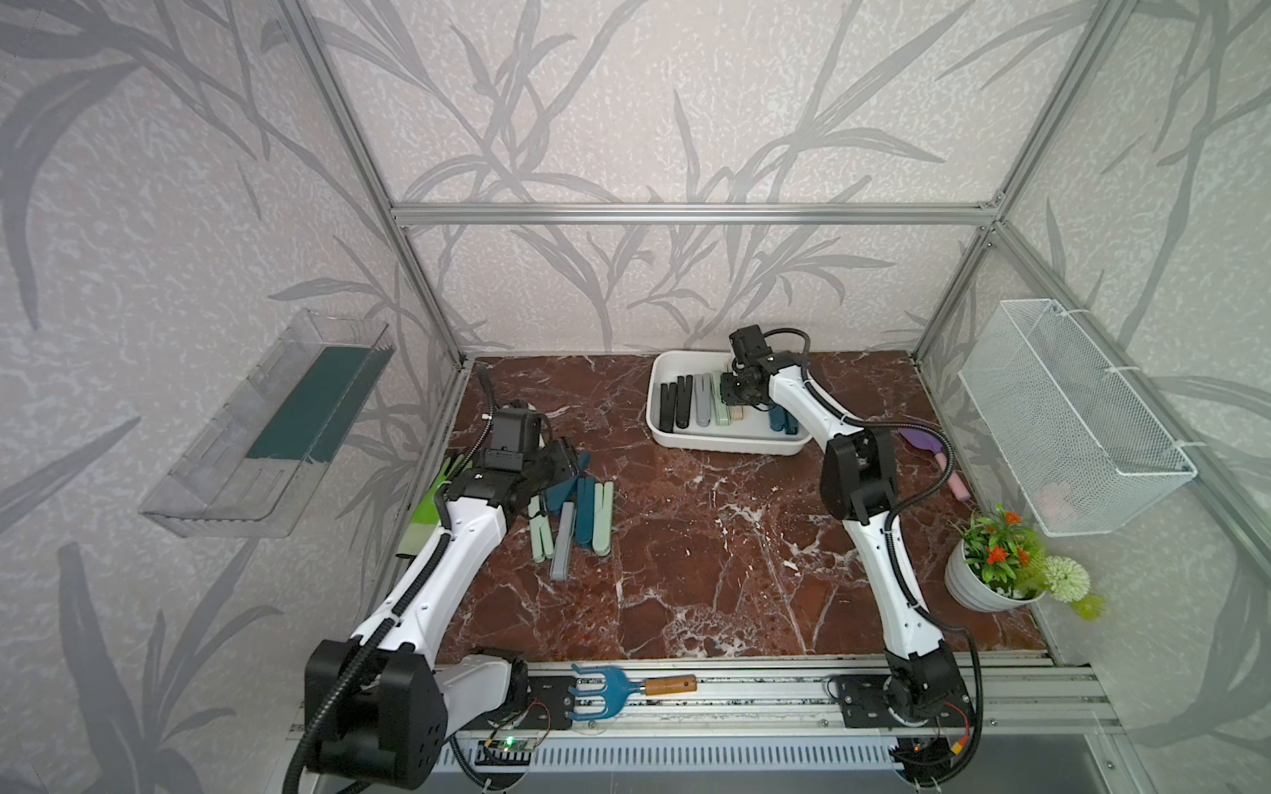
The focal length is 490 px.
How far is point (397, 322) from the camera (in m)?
1.024
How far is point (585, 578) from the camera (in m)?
0.878
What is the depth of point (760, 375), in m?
0.837
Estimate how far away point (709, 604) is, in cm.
84.8
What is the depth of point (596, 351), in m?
1.259
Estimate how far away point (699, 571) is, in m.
0.887
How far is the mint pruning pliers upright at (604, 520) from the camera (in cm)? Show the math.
Edges: (604, 484), (604, 555)
True size ≈ 13.8 cm
Size in the image = 555 - 484 = 71 px
Distance = focal length · true size / size in the image = 490 · 13.8 / 71 = 95.2 cm
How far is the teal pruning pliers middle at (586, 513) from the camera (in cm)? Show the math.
Edges: (586, 477), (586, 549)
True size ≈ 14.2 cm
Size in the image = 549 - 477 = 72 px
Distance = focal length · true size / size in the image = 490 · 14.2 / 72 = 96.6 cm
